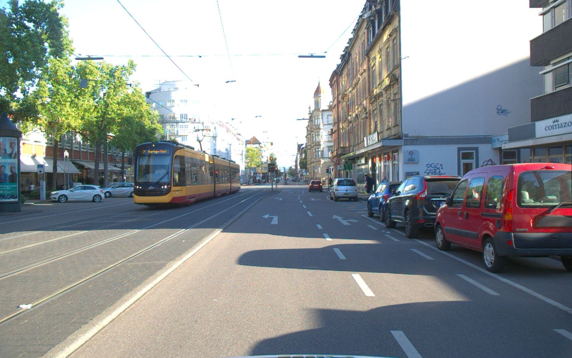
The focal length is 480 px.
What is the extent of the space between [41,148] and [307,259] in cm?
4816

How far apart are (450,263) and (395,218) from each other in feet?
18.1

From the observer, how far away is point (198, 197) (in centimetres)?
3035

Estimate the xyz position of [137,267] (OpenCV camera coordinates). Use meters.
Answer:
(-2.92, 1.65, 9.15)

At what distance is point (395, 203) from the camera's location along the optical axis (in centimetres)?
1519

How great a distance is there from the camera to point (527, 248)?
7.74 meters

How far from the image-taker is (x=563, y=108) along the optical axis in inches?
910

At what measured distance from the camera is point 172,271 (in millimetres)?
8499

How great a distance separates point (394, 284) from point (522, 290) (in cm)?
186

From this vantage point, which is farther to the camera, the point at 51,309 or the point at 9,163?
the point at 9,163

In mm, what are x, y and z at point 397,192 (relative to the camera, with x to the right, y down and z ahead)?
(3365, 500, 15208)

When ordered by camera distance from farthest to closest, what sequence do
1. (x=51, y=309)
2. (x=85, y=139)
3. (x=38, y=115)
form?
(x=85, y=139) > (x=38, y=115) > (x=51, y=309)

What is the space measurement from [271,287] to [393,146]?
26.9 metres

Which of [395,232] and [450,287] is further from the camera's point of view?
[395,232]

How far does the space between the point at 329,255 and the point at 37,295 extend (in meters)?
5.72

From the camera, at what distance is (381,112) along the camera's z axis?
134 feet

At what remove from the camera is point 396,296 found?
273 inches

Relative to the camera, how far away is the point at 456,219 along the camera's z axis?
10.0 metres

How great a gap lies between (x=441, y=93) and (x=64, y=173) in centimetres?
4079

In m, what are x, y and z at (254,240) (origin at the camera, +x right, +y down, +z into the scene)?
(-1.00, 1.68, 13.21)

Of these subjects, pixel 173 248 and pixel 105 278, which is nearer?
pixel 105 278

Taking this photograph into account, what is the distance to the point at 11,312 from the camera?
609cm

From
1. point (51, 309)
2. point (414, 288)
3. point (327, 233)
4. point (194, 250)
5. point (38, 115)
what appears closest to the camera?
point (51, 309)
